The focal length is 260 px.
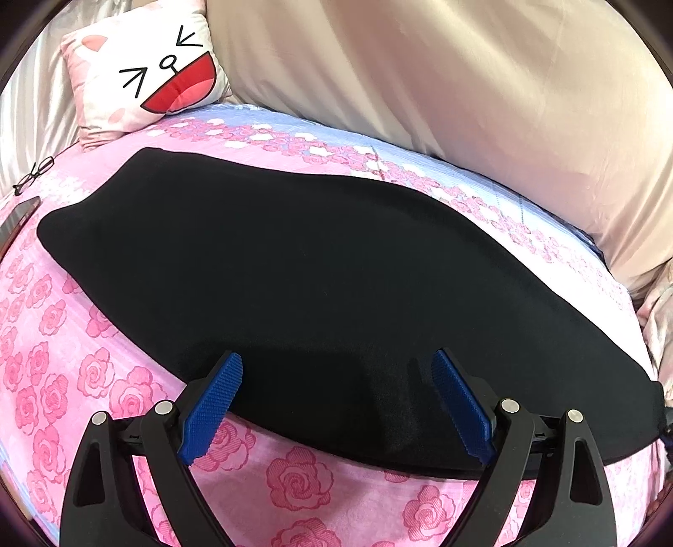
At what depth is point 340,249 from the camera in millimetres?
175

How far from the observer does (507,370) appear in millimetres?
141

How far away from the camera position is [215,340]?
12.2 centimetres

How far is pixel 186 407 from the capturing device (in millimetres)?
67

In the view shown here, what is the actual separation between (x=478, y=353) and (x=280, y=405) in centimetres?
12.3

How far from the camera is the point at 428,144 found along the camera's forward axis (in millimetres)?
423

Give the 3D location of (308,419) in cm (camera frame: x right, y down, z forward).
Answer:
(-1.4, 6.4, 10.7)

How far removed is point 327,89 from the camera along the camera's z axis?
0.393 meters

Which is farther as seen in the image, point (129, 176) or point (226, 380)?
point (129, 176)

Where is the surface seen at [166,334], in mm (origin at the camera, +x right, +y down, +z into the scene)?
(-94, 30, 117)

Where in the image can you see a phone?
(18,223)

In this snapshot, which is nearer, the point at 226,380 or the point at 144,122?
the point at 226,380

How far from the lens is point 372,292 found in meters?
0.157

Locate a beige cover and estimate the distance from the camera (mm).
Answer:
(462,105), 312 mm

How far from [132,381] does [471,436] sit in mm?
158

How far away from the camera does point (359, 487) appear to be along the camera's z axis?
0.093 m

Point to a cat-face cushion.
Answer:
(147, 76)

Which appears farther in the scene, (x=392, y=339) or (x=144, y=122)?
(x=144, y=122)

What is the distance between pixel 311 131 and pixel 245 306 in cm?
40.3

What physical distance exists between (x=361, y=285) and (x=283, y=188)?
0.112 metres

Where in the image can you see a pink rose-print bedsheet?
[84,358]
